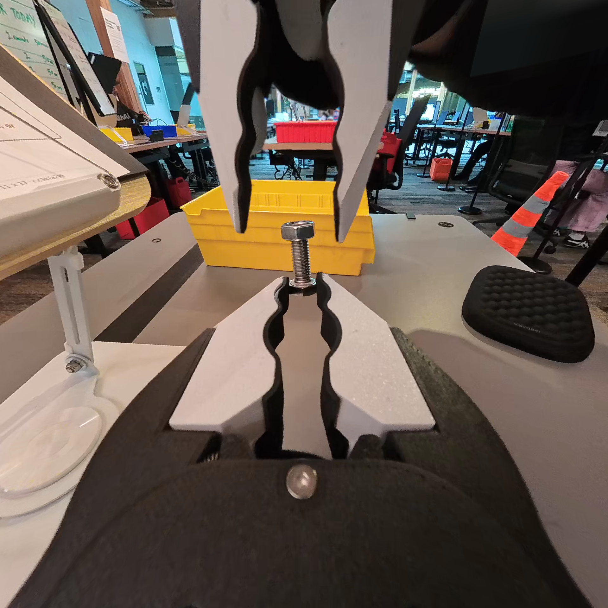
Of the two, the spot at [2, 500] and the orange cone at [529, 217], the one nearest the camera is the spot at [2, 500].
The range from the camera to the spot at [224, 427] is 63 millimetres.
Between the grey table at [427, 250] and the steel bolt at [300, 259], the one lying at greater depth is the grey table.
In terms of distance to the camera, between the hex nut at [297, 230] and the yellow bin at [328, 256] the larger belongs to the yellow bin.
The vector from the spot at [2, 500] to the steel bolt at [300, 259] has a length of 252 millimetres.
The camera is separated from the spot at [436, 283] by 396 millimetres.
